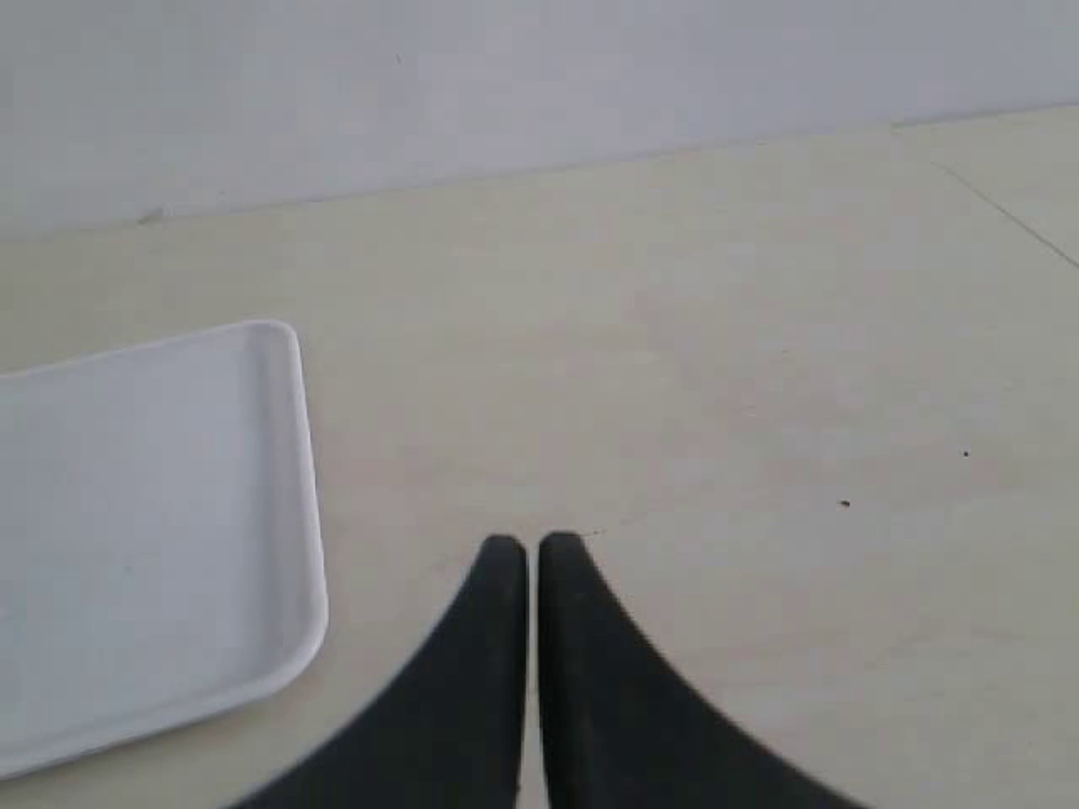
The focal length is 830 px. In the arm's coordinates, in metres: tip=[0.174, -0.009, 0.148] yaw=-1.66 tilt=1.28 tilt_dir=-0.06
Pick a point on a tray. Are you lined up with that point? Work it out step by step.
Tray: at (154, 506)
Spot straight below the gripper: below the picture
Error right in the picture ≈ -0.186 m
Error up in the picture ≈ 0.188 m
Picture right, in the arm's axes = (cos(yaw), sin(yaw)) = (cos(-1.66), sin(-1.66)) = (-0.089, -0.996)
Picture up, in the arm's axes = (-sin(yaw), cos(yaw)) = (0.996, -0.089)
Move = error right × picture right + error up × picture up = -0.186 × (-0.089, -0.996) + 0.188 × (0.996, -0.089) = (0.204, 0.169) m
New position = tip + move = (0.174, -0.009) + (0.204, 0.169) = (0.378, 0.160) m
Length of the move = √(0.204² + 0.169²) = 0.265 m
Lined up (within 0.02 m)? 0.265 ≥ 0.02, so no
